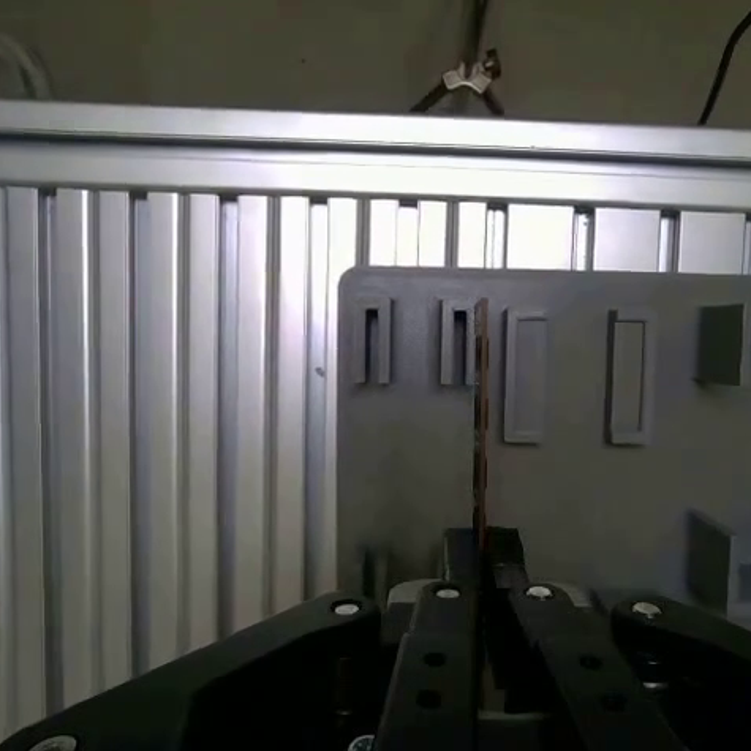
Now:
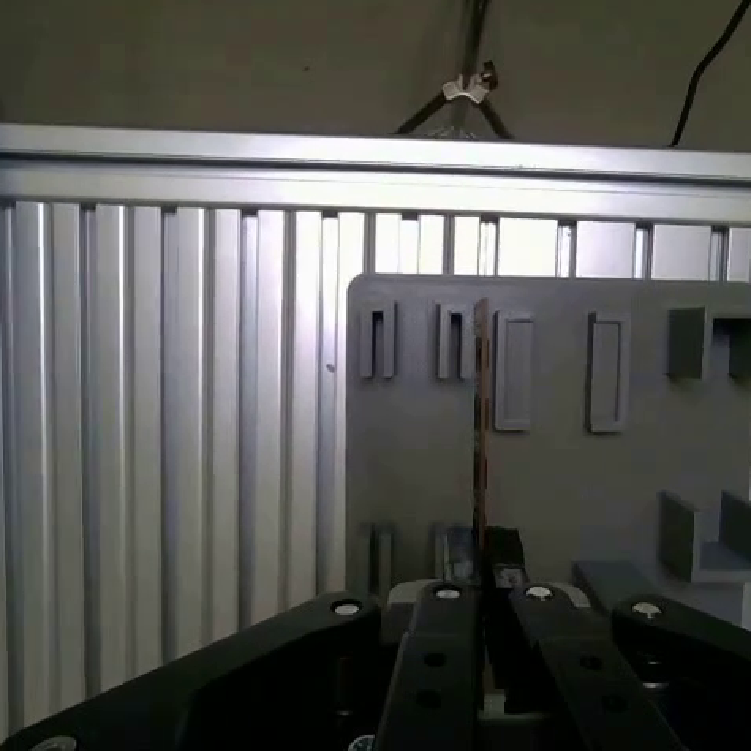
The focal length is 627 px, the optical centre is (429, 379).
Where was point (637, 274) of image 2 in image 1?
[662, 267]
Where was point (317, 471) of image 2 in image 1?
[304, 487]
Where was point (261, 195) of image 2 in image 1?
[242, 178]
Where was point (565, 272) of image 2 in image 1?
[581, 265]
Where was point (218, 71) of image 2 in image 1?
[212, 63]
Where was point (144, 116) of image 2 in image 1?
hidden
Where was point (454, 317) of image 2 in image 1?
[458, 314]
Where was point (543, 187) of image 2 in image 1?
[557, 169]
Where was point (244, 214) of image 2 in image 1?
[223, 200]
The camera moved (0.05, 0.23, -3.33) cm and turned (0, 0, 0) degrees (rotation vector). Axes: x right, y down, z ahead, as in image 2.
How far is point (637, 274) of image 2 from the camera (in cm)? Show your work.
Match in image 1: (662, 267)
Lens distortion: small
Without the rotation = (662, 267) rotated by (0, 0, 0) degrees = (662, 267)
Shift in x = 662 - 637 = 25 px
Pixels from centre = 662 - 429 = 233 px
Depth = (focal length * move right - pixels from centre * move ahead) / shift = (627 * 0.05 - 233 * (-3.33)) / 25 = (31.35 - (-775.89)) / 25 = 807.24 / 25 = 32.3 cm
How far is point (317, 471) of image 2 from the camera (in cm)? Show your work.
Match in image 1: (304, 487)
Lens distortion: small
Without the rotation = (304, 487) rotated by (0, 0, 0) degrees = (304, 487)
Shift in y = 487 - 471 = 16 px
Pixels from centre = 487 - 379 = 108 px
Depth = (focal length * move down - pixels from centre * move ahead) / shift = (627 * 0.23 - 108 * (-3.33)) / 16 = (144.21 - (-359.64)) / 16 = 503.85 / 16 = 31.5 cm
